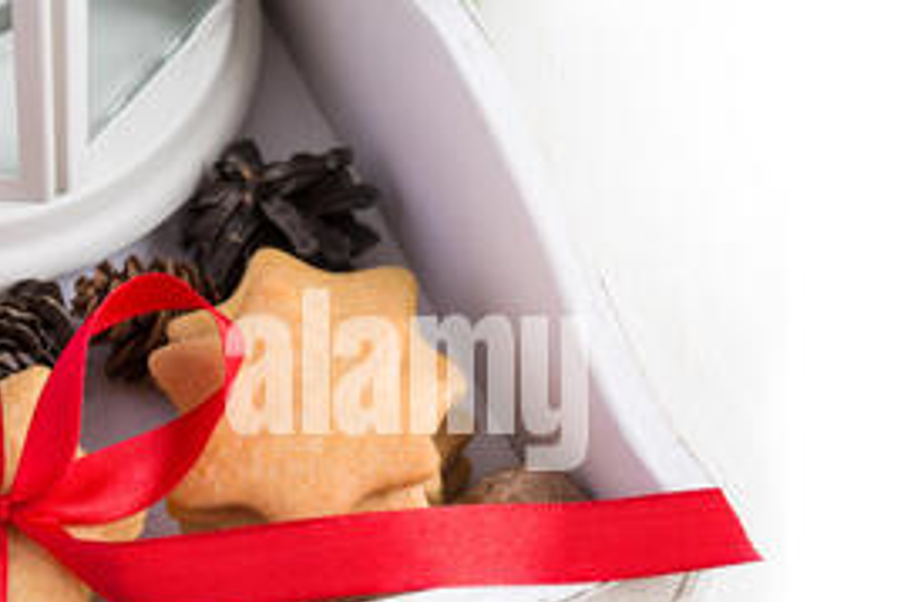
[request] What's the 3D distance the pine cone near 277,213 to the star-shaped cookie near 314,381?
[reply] 6cm.
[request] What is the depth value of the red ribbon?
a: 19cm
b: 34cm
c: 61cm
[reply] c: 61cm
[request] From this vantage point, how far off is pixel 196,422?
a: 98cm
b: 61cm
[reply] b: 61cm
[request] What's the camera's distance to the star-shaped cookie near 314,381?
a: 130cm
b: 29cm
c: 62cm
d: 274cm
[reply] c: 62cm
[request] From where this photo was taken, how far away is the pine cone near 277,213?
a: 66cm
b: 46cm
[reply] a: 66cm
